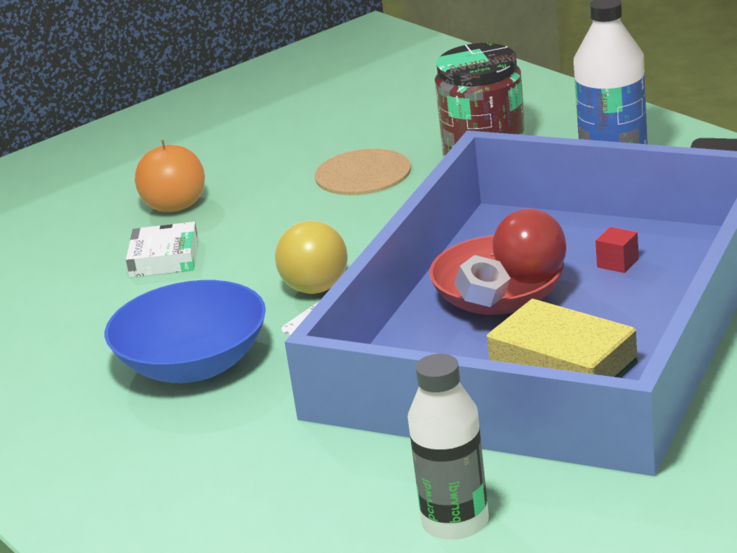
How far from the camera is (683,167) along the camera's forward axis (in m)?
1.585

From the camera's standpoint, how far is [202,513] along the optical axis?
130.9cm

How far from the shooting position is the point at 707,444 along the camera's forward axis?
1309 mm

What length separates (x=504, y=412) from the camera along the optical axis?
131.1 centimetres

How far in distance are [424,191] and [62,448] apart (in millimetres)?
406

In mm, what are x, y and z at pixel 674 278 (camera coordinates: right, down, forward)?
(271, 2, 1526)

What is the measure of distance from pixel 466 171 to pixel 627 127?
0.164 meters

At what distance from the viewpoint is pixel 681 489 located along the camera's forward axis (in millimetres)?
1265

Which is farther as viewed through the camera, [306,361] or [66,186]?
[66,186]

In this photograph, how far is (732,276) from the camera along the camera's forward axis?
144.8 centimetres

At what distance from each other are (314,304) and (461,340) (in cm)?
15.9

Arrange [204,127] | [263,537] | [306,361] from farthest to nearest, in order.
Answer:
[204,127] > [306,361] > [263,537]

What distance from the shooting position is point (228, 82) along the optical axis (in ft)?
6.759

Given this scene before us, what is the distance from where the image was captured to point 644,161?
5.244 feet

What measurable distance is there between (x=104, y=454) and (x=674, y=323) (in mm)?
468

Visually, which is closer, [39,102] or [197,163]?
[197,163]

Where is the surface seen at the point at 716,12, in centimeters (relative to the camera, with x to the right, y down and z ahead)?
(78.6, -59.6, 388.1)
